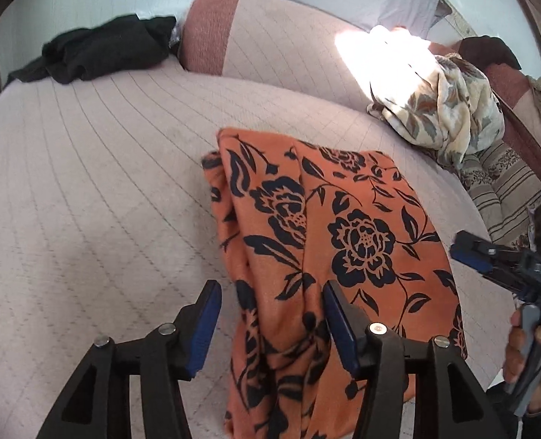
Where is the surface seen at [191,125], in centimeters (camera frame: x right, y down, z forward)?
(-10.7, -12.8, 28.3)

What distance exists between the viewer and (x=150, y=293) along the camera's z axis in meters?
0.137

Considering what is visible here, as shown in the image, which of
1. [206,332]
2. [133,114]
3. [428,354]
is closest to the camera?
[428,354]

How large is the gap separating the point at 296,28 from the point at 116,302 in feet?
2.336

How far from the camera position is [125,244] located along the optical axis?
0.151 m

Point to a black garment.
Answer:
(98, 51)

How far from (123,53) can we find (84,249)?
17.69 inches

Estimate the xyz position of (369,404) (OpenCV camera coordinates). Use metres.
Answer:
(0.028, 0.052, 0.045)

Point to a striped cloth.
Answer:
(503, 189)

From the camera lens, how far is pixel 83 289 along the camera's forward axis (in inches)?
4.55

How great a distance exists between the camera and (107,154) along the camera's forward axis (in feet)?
0.657

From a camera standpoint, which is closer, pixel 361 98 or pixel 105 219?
pixel 105 219

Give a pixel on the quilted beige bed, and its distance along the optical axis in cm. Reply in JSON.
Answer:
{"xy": [95, 208], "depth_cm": 15.5}

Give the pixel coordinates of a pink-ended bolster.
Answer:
[211,28]

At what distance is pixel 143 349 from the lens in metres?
0.063

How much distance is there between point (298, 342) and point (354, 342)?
3.9cm

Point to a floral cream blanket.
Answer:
(439, 103)

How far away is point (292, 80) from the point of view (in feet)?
1.811

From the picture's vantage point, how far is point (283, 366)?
0.321 ft

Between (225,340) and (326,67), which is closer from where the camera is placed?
(225,340)

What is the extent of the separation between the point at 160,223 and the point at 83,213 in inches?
2.91

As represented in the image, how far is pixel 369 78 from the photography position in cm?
53.7
